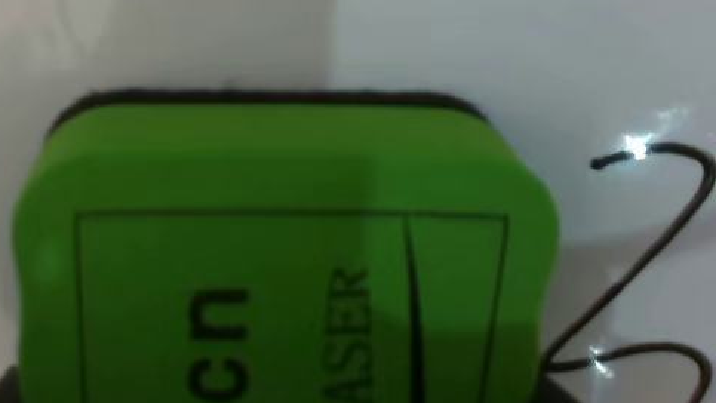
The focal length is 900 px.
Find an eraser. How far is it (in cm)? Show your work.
Pixel: (288, 326)
Edges: (21, 313), (541, 313)
Apparent span = 541 - 21 = 520 px
Actual span ~ 5.4 cm
Depth = focal length * actual span / apparent span = 900 * 5.4 / 520 = 9.3 cm
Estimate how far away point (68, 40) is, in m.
0.11
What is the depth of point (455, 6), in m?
0.11
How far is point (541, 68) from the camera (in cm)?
11.3
